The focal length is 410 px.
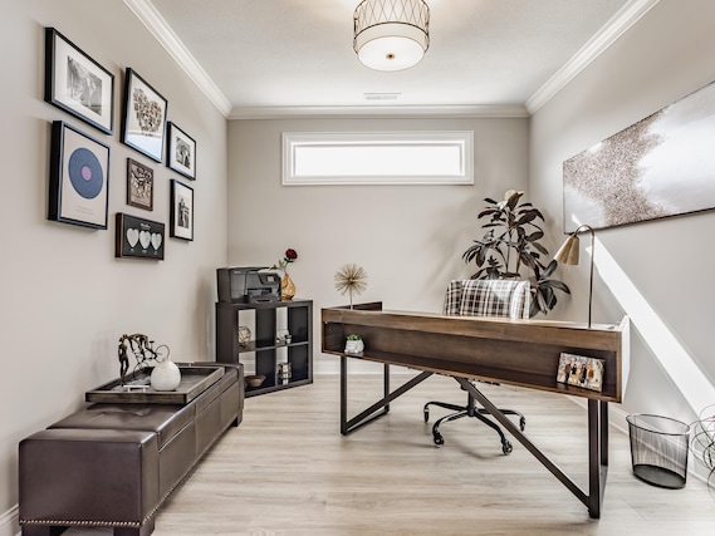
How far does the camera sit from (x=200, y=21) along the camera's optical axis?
2.83 meters

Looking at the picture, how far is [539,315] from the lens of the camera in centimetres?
420

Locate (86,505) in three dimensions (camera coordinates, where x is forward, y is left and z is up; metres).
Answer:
(1.63, 1.09, -0.95)

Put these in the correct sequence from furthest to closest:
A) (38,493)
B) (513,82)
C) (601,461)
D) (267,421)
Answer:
(513,82) > (267,421) > (601,461) > (38,493)

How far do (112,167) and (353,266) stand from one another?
252 cm

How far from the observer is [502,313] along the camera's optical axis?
272cm

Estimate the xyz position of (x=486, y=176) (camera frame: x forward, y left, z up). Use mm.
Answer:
(4480, -1411, 1002)

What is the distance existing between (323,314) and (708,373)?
2158 mm

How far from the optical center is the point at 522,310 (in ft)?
8.71

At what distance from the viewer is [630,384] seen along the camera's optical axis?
9.19 ft

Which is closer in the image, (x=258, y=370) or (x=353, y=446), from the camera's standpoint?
(x=353, y=446)

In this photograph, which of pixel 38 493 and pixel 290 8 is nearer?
pixel 38 493

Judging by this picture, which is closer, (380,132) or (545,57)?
(545,57)

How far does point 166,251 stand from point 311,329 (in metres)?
1.61

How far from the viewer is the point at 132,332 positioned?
256 centimetres

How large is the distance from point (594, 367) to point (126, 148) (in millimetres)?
2816

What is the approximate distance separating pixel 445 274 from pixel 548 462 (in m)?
2.60

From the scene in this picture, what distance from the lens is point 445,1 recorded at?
2.61m

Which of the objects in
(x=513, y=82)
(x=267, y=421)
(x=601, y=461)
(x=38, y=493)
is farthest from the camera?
(x=513, y=82)

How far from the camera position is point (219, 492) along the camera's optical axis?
2081 mm

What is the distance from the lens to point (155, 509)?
172 centimetres

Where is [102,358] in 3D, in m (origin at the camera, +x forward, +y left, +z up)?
(2.24, 1.40, -0.50)

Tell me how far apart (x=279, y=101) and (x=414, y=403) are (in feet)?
10.6
